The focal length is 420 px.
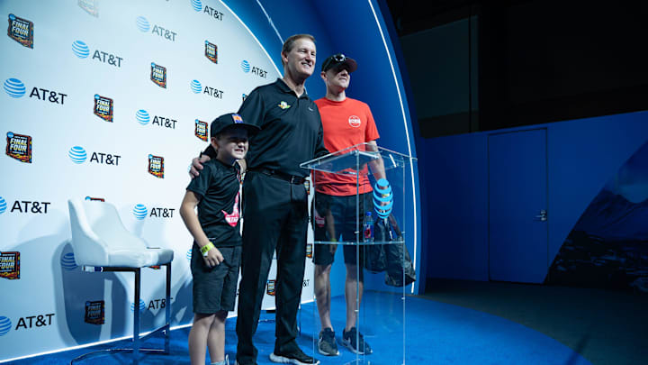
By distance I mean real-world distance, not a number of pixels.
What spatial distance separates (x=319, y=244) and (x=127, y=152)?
68.8 inches

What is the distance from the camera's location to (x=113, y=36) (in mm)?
3094

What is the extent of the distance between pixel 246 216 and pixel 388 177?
0.77m

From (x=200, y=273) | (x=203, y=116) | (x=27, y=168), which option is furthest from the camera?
(x=203, y=116)

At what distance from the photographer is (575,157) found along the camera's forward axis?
6.22 metres

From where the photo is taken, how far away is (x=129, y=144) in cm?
313

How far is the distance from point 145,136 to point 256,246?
161 centimetres

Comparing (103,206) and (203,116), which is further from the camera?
(203,116)

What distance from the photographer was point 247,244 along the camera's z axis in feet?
7.21

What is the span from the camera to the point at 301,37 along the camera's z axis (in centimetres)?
234

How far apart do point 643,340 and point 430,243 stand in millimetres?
4346

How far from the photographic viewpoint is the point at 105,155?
2984mm

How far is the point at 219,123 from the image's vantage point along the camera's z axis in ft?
6.78

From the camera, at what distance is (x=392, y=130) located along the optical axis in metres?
4.81

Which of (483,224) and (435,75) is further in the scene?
(435,75)

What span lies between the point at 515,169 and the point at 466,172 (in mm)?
761

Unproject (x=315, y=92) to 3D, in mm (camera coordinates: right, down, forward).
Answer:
(-95, -1004, 4730)

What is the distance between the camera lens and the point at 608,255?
19.5 ft

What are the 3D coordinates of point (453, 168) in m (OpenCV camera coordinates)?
(2.22, -0.25, 7.30)

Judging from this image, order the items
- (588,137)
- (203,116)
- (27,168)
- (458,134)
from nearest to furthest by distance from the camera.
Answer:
(27,168) → (203,116) → (588,137) → (458,134)

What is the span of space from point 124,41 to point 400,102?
2.77 metres

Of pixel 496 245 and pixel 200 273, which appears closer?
pixel 200 273

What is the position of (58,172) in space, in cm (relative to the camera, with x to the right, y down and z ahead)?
(-172, -6, 275)
